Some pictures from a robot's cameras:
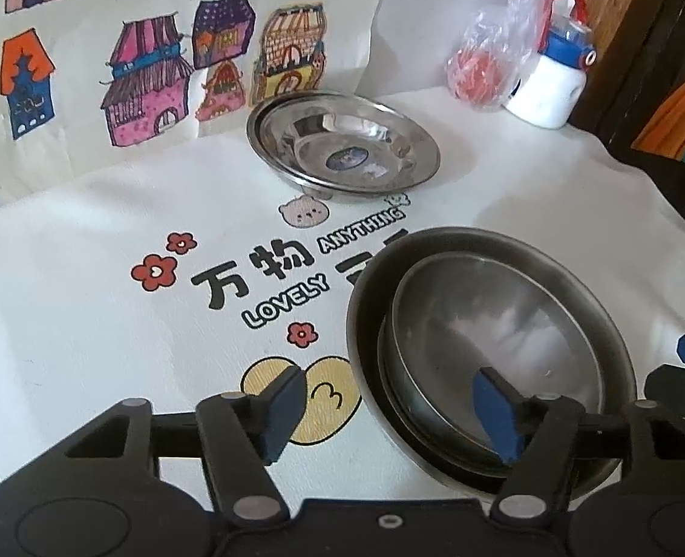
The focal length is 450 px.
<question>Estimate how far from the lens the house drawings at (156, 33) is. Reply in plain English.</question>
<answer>29.2 cm from the camera.</answer>
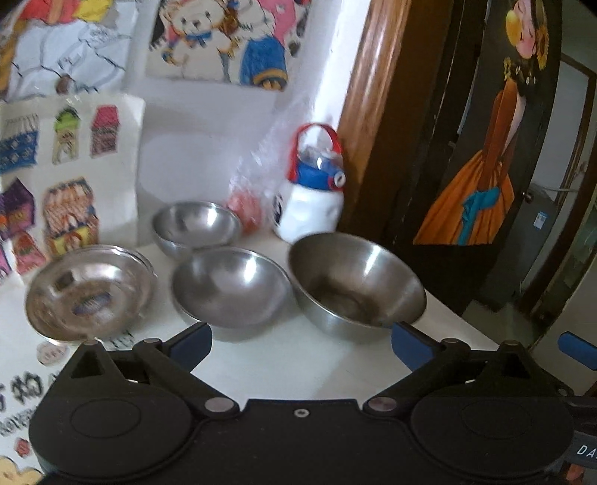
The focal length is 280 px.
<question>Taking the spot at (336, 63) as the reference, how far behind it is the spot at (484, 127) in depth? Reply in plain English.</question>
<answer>20.2 cm, approximately.</answer>
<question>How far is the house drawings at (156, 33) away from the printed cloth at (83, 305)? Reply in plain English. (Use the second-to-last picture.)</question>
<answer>Close to 20.8 cm.</answer>
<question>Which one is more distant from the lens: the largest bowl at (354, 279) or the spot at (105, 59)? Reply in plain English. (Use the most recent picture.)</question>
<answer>The largest bowl at (354, 279) is the farther one.</answer>
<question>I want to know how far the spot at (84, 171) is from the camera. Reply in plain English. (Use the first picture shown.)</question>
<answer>The camera is 33.0 cm from the spot at (84, 171).</answer>
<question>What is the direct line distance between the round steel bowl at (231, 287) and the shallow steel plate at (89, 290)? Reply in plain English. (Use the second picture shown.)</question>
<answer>Straight line: 17.8 cm.</answer>
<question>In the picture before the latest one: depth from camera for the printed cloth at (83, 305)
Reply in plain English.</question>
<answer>The camera is 26.0 cm from the printed cloth at (83, 305).</answer>
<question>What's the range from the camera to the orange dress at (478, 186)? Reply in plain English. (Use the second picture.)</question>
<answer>78.8 cm, roughly.</answer>
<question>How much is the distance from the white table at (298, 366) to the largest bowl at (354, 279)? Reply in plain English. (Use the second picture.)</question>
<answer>approx 15.2 cm</answer>
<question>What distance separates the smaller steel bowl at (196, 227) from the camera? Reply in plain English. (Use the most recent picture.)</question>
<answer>Roughly 39.0 cm.</answer>
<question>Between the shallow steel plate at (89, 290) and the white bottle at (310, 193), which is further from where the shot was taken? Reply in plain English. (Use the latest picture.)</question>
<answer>the white bottle</answer>
